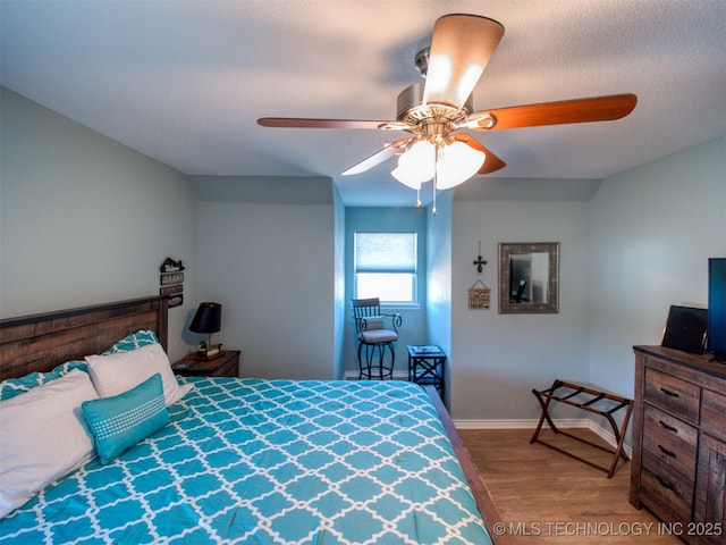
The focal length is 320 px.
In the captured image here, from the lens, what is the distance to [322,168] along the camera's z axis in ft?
9.27

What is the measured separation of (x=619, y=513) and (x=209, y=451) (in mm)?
2658

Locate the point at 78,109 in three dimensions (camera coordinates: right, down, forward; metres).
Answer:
(-1.58, -0.91, 1.79)

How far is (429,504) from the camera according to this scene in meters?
1.23

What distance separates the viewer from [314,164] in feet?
8.87

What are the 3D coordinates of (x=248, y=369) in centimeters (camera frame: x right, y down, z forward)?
(-119, 101, 337)

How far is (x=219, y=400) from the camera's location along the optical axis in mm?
2156

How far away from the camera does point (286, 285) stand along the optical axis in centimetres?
337

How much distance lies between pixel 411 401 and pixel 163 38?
227 centimetres

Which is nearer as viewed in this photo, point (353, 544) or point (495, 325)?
point (353, 544)

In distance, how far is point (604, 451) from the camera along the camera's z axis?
2.87 metres

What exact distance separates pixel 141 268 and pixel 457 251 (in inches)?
112

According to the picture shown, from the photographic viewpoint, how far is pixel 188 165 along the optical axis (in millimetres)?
2824

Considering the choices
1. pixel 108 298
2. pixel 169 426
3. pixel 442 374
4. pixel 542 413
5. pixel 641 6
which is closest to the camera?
pixel 641 6

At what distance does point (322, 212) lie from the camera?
332 cm

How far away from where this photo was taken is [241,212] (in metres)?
3.34

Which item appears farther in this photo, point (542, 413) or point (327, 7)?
point (542, 413)

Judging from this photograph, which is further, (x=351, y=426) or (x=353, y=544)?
(x=351, y=426)

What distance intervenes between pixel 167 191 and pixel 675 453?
164 inches

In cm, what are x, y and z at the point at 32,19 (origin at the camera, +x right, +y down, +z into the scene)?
(-115, -88, 112)

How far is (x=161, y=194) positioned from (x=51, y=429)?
6.56 ft

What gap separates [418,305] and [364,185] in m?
2.04

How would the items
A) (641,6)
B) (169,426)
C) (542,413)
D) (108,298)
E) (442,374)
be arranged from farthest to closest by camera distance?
(442,374), (542,413), (108,298), (169,426), (641,6)
